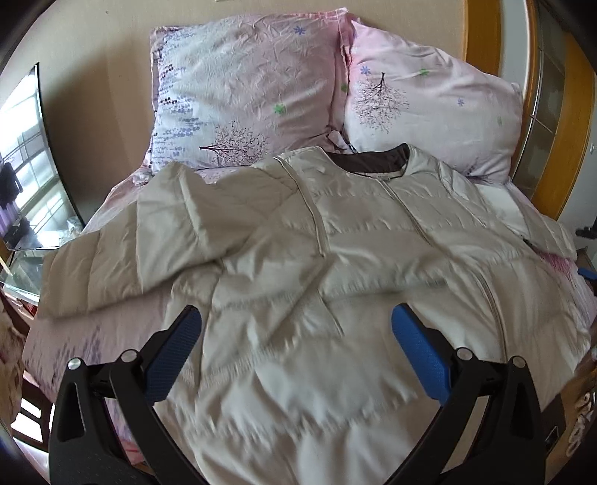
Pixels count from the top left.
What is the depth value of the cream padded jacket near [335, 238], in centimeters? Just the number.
25.4

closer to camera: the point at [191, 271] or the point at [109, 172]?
point at [191, 271]

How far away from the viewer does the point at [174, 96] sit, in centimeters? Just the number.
38.1

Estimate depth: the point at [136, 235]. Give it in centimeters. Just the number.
25.1

